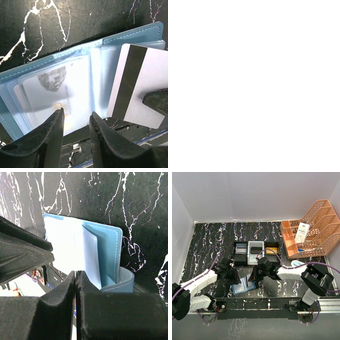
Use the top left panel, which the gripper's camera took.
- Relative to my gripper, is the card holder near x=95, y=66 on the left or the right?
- Right.
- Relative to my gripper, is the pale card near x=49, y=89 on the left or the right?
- Left.
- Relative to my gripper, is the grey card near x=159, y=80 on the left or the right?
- Right.
